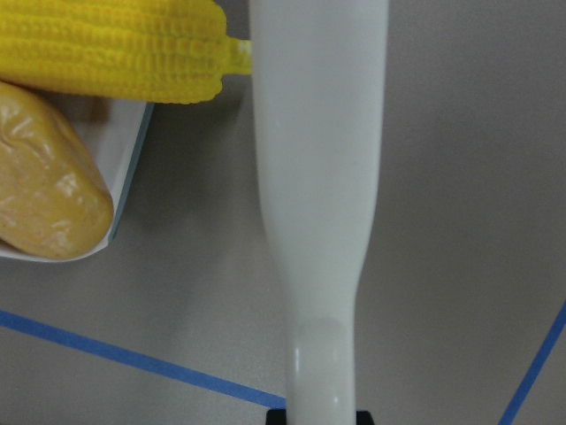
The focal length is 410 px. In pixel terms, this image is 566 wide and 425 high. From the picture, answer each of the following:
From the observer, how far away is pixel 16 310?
257 mm

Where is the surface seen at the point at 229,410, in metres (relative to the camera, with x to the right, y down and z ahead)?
(-0.038, 0.140, 0.287)

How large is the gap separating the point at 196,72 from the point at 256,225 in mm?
109

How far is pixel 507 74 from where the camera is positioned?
26.7 cm

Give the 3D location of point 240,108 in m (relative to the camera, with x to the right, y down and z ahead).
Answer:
(-0.026, -0.063, 0.251)

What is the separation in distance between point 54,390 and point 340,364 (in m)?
0.238

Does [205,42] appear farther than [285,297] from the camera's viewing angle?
Yes

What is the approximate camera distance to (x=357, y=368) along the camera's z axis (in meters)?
0.293

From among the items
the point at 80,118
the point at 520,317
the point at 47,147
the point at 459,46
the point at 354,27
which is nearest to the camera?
the point at 354,27

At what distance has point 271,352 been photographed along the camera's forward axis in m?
0.283

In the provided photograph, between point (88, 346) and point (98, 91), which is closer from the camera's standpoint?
point (98, 91)

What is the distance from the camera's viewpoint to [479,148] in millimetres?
274

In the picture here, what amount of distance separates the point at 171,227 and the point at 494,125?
22.3 cm

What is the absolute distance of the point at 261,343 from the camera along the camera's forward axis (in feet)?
0.922

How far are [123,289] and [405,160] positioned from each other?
20.1 centimetres

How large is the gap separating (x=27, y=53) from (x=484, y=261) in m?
0.295

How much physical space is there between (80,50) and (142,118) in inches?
2.75

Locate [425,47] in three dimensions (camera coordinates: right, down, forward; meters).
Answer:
(0.089, -0.103, 0.258)

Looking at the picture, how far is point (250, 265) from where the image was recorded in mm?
270

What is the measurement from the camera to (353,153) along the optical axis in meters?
0.108

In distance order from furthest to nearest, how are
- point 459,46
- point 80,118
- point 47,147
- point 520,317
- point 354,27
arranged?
1. point 520,317
2. point 459,46
3. point 80,118
4. point 47,147
5. point 354,27

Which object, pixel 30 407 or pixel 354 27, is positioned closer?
pixel 354 27

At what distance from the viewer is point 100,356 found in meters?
0.269
